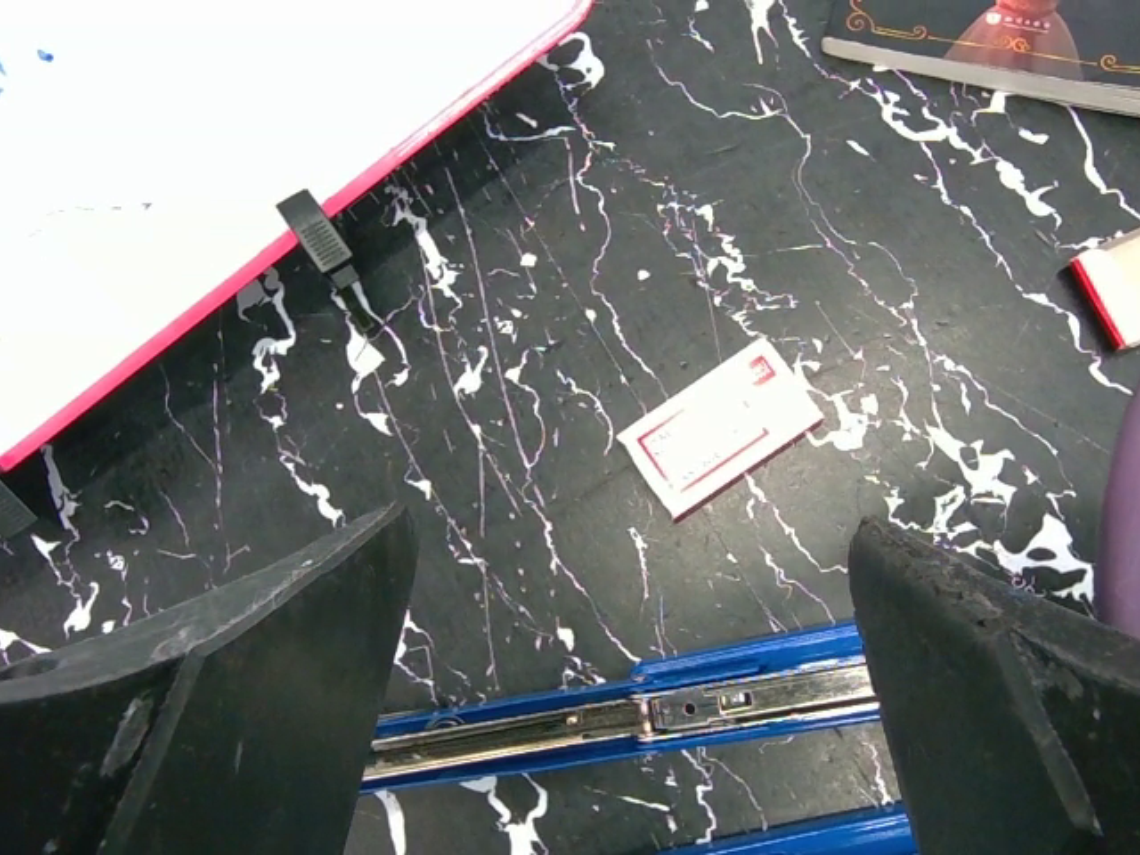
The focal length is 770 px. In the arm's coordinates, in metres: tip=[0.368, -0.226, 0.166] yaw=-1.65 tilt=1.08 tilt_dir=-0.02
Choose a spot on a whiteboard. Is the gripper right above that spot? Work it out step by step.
Whiteboard: pixel (114, 129)
Where the gripper would land: (668, 558)
Error right in the image ~ -0.183 m
Error up in the image ~ 0.141 m
Image right, in the arm's axes = (cos(yaw), sin(yaw)) = (cos(-1.65), sin(-1.65)) = (-0.079, -0.997)
Image up, in the arm's axes = (-sin(yaw), cos(yaw)) = (0.997, -0.079)
Move = error right * image right + error up * image up = -0.183 * (-0.079, -0.997) + 0.141 * (0.997, -0.079) = (0.155, 0.171) m
Target = tip + move = (0.368, -0.226) + (0.155, 0.171) = (0.523, -0.055) m
Distance to move = sqrt(0.155**2 + 0.171**2) = 0.231 m
Lined up (within 0.02 m)? 0.231 >= 0.02, so no
